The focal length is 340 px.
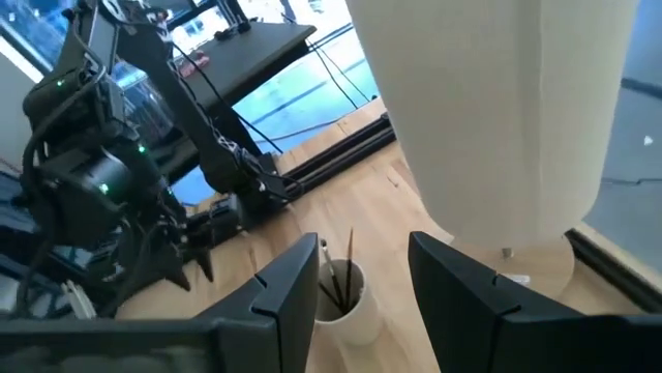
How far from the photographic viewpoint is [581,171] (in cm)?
22.9

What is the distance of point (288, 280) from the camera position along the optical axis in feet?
0.230

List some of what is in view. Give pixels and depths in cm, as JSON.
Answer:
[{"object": "small cup", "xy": [341, 295], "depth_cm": 42.9}]

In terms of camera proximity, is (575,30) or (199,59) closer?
(575,30)

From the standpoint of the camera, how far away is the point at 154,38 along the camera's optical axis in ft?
1.647

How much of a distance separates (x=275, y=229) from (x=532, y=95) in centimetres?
55.2

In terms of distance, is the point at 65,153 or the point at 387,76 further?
the point at 65,153

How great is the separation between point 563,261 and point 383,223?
0.261 metres

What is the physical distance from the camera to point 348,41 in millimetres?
3358

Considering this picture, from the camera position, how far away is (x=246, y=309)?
0.192 feet

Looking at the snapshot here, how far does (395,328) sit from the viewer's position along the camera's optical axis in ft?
1.443

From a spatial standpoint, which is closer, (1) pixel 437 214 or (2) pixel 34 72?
(1) pixel 437 214

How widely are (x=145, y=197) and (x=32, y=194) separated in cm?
9.7

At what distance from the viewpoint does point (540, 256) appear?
39.6 centimetres

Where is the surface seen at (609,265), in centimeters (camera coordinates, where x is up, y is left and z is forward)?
(-9.1, -31.2, 38.0)

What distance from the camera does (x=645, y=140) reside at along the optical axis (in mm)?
1430

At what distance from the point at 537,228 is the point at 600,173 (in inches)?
2.59

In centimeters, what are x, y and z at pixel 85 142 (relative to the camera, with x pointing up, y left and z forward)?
(4.2, 23.8, 31.2)
